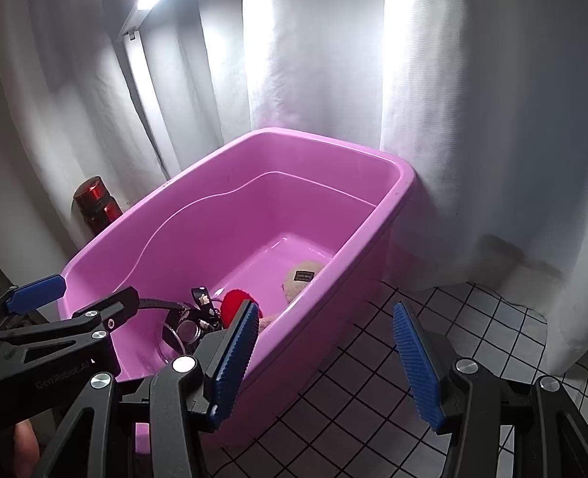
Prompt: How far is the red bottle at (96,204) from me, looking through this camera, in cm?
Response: About 42.1 cm.

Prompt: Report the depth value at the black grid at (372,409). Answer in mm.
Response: About 282 mm.

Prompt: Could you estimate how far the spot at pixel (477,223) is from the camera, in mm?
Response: About 292 mm.

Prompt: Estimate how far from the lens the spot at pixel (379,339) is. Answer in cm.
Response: About 34.4 cm.

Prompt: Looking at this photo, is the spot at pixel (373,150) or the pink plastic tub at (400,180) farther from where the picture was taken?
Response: The spot at pixel (373,150).

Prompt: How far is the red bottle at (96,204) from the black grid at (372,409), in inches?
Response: About 20.1 in.

